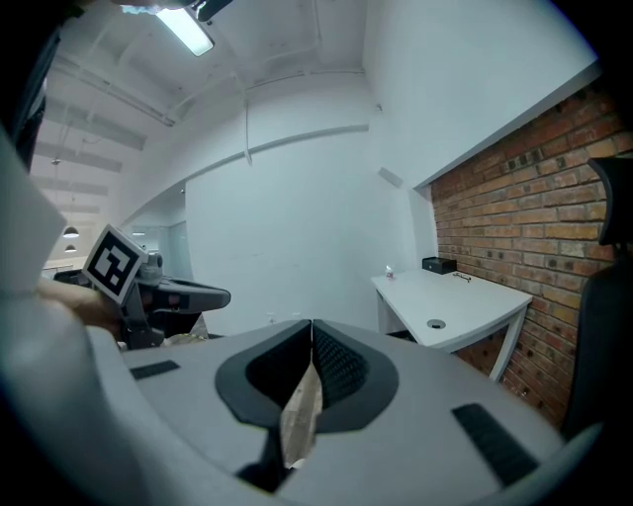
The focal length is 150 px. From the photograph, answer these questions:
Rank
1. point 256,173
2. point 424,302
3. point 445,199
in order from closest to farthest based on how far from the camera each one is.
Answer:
point 424,302 < point 445,199 < point 256,173

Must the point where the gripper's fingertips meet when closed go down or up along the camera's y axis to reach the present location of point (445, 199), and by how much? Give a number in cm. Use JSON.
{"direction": "up", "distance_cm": 41.8}

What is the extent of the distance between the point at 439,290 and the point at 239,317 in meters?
1.836

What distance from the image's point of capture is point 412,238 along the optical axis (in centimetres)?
110.5

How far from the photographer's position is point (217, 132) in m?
1.360

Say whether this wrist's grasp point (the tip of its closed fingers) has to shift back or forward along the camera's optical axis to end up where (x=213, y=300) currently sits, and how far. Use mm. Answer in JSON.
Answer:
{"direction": "forward", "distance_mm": 76}

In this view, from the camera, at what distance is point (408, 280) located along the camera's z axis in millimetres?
895

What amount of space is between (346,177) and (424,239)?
33.87 inches

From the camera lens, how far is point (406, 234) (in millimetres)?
1210

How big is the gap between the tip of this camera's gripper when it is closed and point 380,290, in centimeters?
87.2

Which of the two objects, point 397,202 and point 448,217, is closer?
point 448,217

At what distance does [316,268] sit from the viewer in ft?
4.435

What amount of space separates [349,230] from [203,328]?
247.5 cm

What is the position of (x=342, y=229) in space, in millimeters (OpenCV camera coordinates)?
(236, -178, 1299)

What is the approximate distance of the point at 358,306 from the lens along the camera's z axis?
132.2cm

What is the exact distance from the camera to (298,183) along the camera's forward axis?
1325 millimetres

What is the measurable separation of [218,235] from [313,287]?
46.24 inches

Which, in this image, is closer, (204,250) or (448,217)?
(448,217)

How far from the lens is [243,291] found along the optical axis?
4.847ft

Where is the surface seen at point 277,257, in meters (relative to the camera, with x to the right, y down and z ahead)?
(-0.367, 0.072, 1.398)

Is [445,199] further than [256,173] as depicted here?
No

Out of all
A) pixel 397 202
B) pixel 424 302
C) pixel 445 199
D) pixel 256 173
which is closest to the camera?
pixel 424 302

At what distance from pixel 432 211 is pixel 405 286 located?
708 mm

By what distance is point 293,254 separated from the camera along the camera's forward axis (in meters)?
1.375

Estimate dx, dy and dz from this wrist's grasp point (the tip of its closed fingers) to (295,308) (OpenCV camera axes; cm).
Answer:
(-19.7, 52.9, 130.3)

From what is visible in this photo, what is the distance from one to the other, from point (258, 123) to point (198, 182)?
1.022m

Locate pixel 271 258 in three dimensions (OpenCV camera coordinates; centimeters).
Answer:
(-42.9, 8.3, 140.8)
